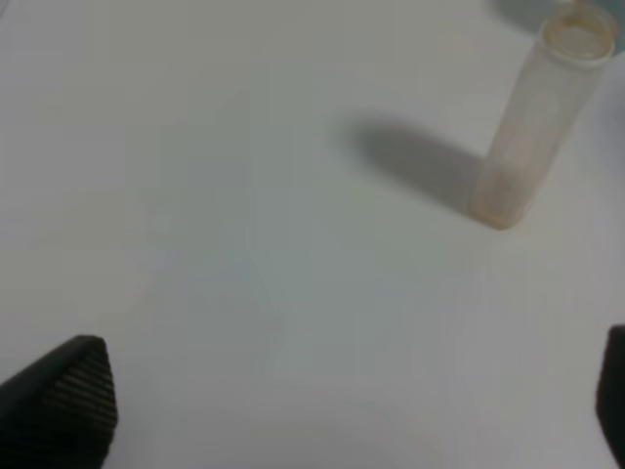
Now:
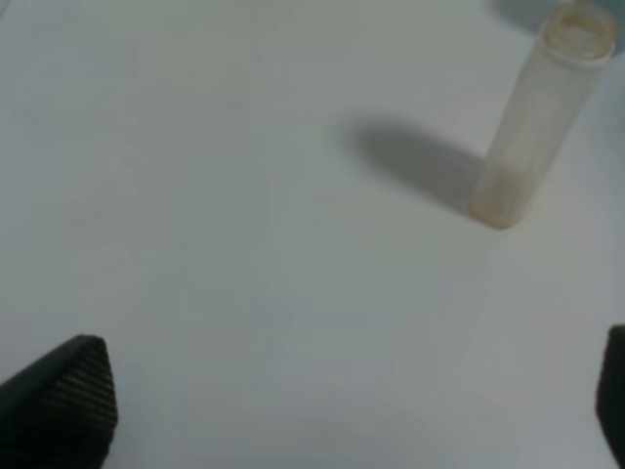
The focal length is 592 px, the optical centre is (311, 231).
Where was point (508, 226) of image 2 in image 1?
[507, 226]
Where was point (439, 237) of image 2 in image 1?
[439, 238]
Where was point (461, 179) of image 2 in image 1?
[460, 179]
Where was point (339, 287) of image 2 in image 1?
[338, 288]
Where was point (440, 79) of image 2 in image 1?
[440, 79]
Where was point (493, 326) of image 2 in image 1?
[493, 327]
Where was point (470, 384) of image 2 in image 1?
[469, 385]
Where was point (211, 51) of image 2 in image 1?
[210, 50]
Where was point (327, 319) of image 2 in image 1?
[326, 320]
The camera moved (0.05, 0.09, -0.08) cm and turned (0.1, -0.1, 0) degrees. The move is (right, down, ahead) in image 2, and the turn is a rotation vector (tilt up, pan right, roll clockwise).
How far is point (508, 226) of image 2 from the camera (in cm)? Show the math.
Match in image 1: (507, 226)
Lens distortion: small
With the camera's turn undone = (507, 226) rotated by (-0.1, 0.1, 0) degrees = (508, 227)
Shift in y = 227 - 226 = 1 px, too small to triangulate
Estimated depth ≈ 38.5 cm
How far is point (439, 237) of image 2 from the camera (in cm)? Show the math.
Match in image 1: (439, 238)
Lens distortion: small
With the camera's turn undone = (439, 238) rotated by (-0.1, 0.1, 0) degrees = (440, 239)
Shift in y = 239 - 237 = 2 px, too small to triangulate
Estimated depth ≈ 38.1 cm
